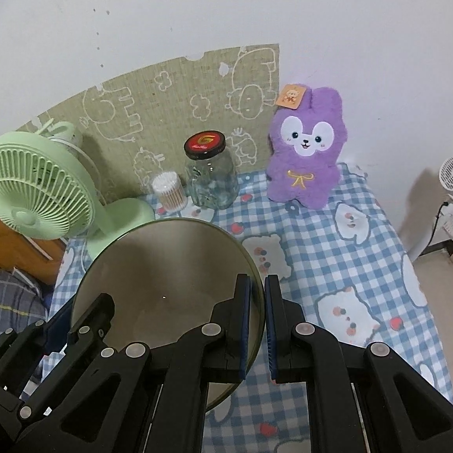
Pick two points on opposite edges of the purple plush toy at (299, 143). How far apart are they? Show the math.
True span ≈ 12.4 cm
Opposite edges: (270, 139), (340, 151)
Span in the image = √((340 − 270)² + (151 − 139)²) = 71 px
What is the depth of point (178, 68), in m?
0.331
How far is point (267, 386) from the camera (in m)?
0.270
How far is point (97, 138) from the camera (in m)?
0.391
